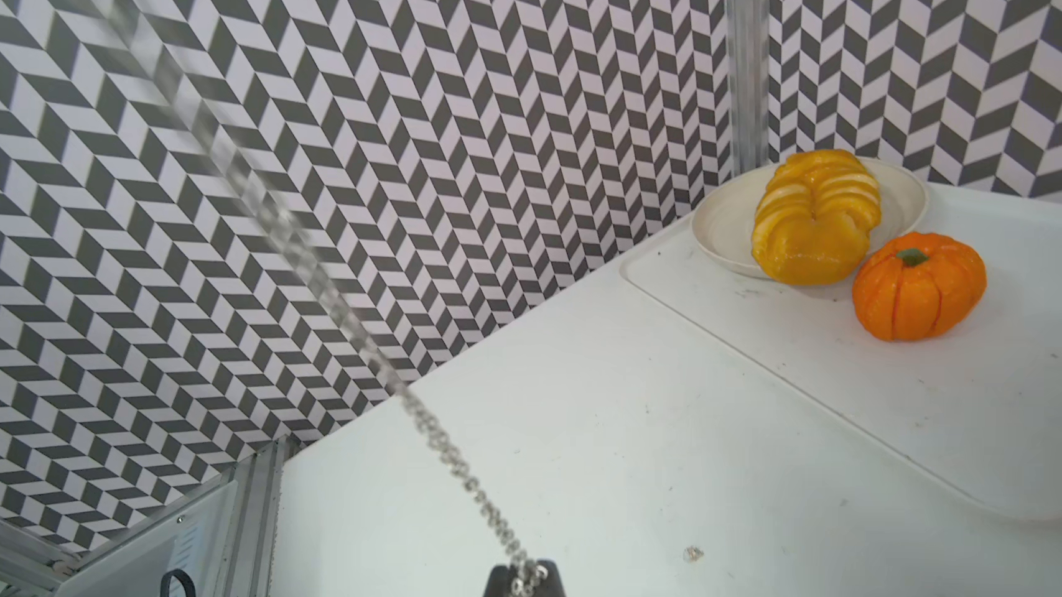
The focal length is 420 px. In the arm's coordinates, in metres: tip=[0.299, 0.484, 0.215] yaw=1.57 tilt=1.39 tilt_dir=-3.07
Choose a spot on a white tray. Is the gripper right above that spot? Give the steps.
White tray: pixel (958, 398)
Spot straight below the gripper: below the picture
Offset right in the picture ≈ 0.248 m
Offset up in the picture ≈ 0.150 m
Picture right, in the arm's axes = (cos(yaw), sin(yaw)) = (cos(1.57), sin(1.57)) = (0.001, 1.000)
Picture up, in the arm's axes = (-sin(yaw), cos(yaw)) = (-1.000, 0.001)
Move = offset right × picture right + offset up × picture up = 0.248 × (0.001, 1.000) + 0.150 × (-1.000, 0.001) = (-0.150, 0.248) m
Goal = tip + move = (0.299, 0.484) + (-0.150, 0.248) = (0.149, 0.732) m
Length of the move = √((-0.150)² + 0.248²) = 0.290 m
Lined up (within 0.02 m)? 0.290 ≥ 0.02, so no
